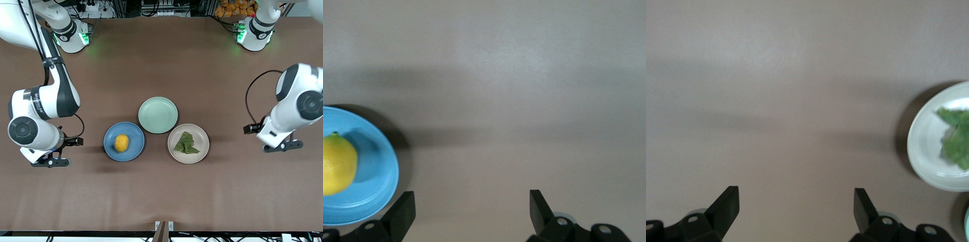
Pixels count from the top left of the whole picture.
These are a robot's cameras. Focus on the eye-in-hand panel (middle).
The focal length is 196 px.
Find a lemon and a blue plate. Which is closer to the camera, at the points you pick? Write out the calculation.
Lemon: at (337, 164), depth ≈ 26.3 cm
Blue plate: at (378, 186), depth ≈ 32.2 cm
Compare the depths: 26.3 < 32.2
Answer: lemon
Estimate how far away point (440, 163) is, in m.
0.339
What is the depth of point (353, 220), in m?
0.319
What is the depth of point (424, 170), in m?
0.339
